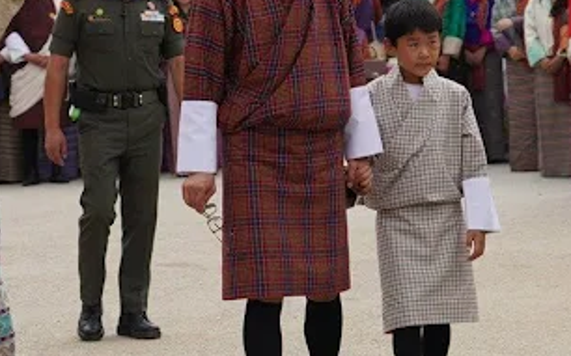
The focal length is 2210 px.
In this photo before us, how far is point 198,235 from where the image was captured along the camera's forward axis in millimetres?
14315

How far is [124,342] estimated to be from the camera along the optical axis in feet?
32.2

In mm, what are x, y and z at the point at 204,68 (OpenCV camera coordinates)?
(-247, -335, 6722)

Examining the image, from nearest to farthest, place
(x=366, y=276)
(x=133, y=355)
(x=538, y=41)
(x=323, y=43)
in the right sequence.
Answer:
(x=323, y=43)
(x=133, y=355)
(x=366, y=276)
(x=538, y=41)

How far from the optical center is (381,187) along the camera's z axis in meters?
7.18

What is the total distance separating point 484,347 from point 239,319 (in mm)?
1600

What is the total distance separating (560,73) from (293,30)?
10.7 meters

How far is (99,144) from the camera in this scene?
9.85m

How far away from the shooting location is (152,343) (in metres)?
9.68

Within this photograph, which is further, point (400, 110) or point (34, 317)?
point (34, 317)

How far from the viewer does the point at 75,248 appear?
45.7ft

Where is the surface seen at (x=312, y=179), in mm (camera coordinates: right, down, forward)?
(84, 6, 6842)

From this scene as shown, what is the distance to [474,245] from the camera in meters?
7.09

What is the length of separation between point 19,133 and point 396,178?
13.5 meters

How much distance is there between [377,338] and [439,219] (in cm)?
233

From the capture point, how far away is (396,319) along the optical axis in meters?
7.08

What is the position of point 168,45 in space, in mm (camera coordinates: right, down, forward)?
(-535, -607, 10122)

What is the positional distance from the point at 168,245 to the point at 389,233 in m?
6.65

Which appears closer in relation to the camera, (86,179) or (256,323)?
(256,323)

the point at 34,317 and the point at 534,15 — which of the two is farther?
the point at 534,15

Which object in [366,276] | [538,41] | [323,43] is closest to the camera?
[323,43]

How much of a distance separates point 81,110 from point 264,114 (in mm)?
3311

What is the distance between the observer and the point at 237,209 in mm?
6816
